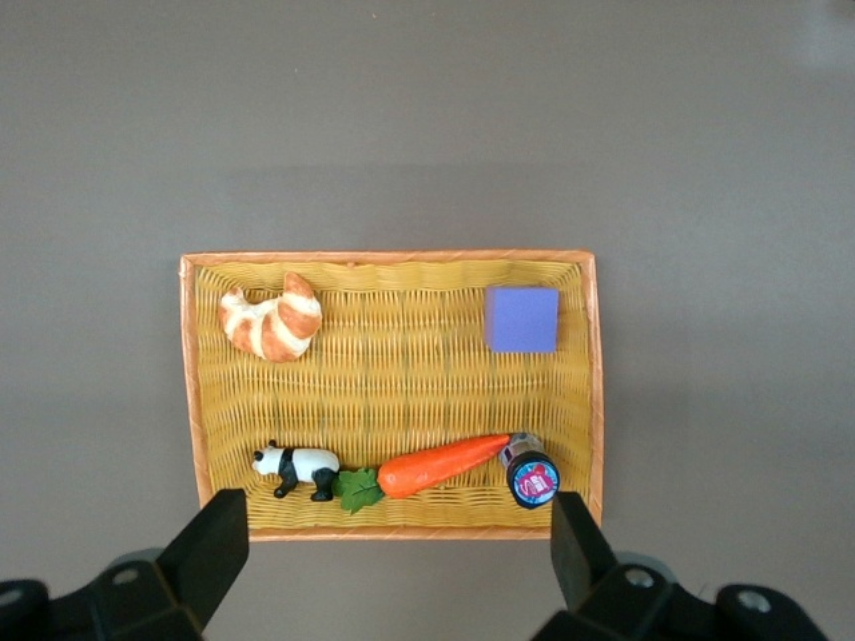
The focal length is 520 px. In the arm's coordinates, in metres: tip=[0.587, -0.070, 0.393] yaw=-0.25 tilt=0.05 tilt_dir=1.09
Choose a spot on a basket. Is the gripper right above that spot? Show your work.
Basket: pixel (398, 374)
Spot straight below the gripper: (419, 369)
Error right in the image ≈ -0.021 m
Error up in the image ≈ -0.005 m
Image right, in the arm's axes = (cos(yaw), sin(yaw)) = (cos(-0.25), sin(-0.25)) = (0.969, -0.247)
Image up, in the arm's axes = (-sin(yaw), cos(yaw)) = (0.247, 0.969)
Move = error right * image right + error up * image up = -0.021 * (0.969, -0.247) + (-0.005) * (0.247, 0.969) = (-0.022, 0.000) m
Goal = tip + move = (0.587, -0.070) + (-0.022, 0.000) = (0.565, -0.070) m
Length of the move = sqrt((-0.022)^2 + 0.000^2) = 0.022 m
Lined up (within 0.02 m)? 0.022 >= 0.02, so no
